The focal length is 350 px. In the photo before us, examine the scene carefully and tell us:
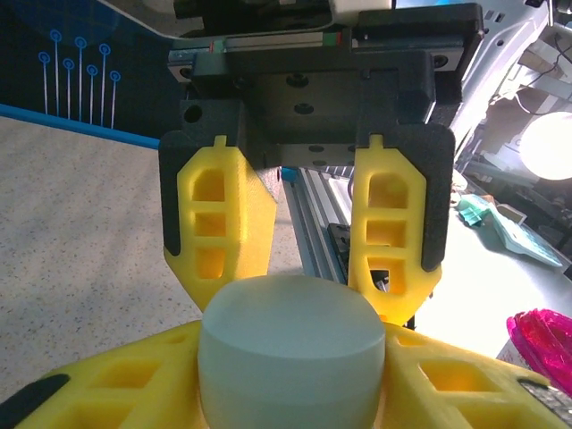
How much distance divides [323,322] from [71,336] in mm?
287

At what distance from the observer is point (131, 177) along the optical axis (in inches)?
19.96

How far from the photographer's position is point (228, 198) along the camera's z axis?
10.4cm

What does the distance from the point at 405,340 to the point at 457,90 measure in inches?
3.27

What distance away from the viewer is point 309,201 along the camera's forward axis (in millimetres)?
615

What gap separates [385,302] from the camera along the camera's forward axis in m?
0.098

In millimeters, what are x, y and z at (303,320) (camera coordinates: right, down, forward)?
(4, 22, 71)

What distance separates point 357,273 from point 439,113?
64 mm

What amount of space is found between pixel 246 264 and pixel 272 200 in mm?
42

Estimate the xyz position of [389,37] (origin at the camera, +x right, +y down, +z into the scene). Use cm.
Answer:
(3.0, -5.1, 10.1)

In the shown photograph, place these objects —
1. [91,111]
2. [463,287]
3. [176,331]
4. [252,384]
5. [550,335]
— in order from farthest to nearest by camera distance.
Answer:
[91,111]
[463,287]
[550,335]
[176,331]
[252,384]

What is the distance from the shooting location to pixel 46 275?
321 millimetres

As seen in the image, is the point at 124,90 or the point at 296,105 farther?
the point at 124,90

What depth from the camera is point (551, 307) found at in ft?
1.787

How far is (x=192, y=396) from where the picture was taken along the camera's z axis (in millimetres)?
67

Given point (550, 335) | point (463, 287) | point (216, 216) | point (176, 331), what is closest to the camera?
point (176, 331)

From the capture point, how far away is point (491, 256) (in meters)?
0.638

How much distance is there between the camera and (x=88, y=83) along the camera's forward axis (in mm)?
599

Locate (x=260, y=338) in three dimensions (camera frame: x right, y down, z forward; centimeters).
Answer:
(-0.5, 2.3, 6.3)

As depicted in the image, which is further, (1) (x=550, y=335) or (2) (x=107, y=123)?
(2) (x=107, y=123)

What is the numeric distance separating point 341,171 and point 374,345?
0.694 meters

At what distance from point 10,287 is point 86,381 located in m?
0.319

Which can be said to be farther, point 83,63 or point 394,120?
point 83,63
